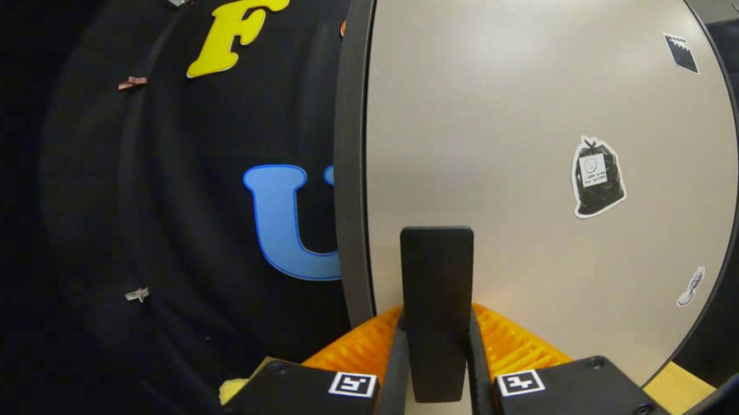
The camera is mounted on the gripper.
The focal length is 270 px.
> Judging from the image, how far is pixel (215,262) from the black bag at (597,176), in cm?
Approximately 74.9 cm
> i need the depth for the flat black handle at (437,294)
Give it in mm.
Approximately 120 mm
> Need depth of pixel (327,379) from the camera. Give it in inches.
Approximately 2.9 in
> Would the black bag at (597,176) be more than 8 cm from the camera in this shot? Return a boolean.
True
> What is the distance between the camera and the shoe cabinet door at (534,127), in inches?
Approximately 5.0 in
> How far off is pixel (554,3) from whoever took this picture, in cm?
Approximately 10.7 cm
